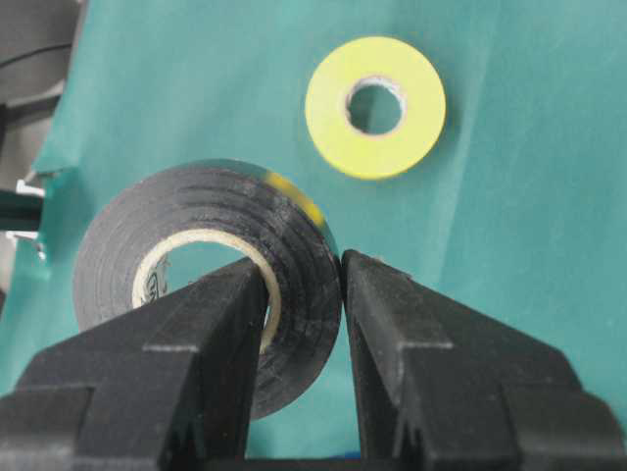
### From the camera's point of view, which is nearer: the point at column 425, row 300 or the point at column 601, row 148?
the point at column 425, row 300

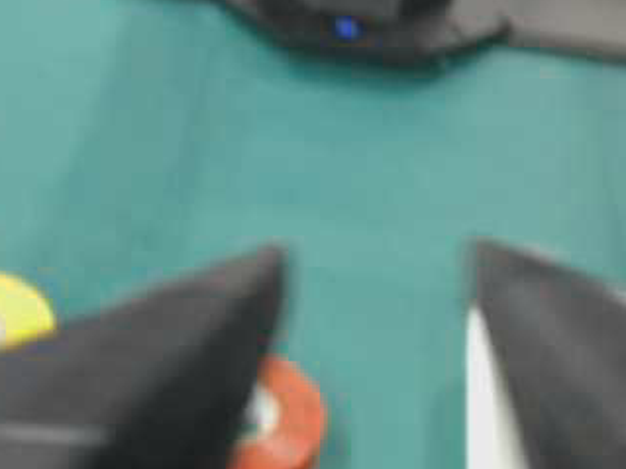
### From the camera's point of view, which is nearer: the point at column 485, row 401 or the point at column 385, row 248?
the point at column 485, row 401

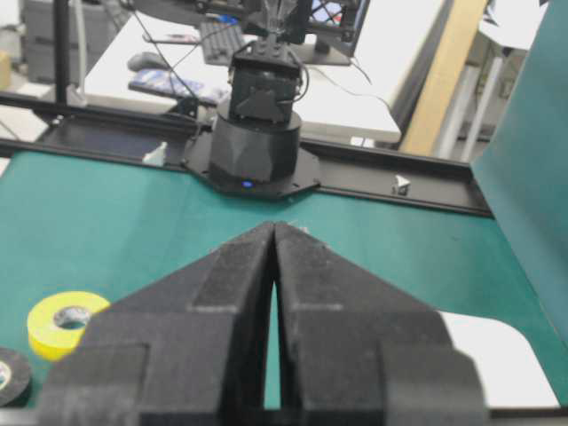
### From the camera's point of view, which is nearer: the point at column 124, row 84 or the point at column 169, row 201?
the point at column 169, row 201

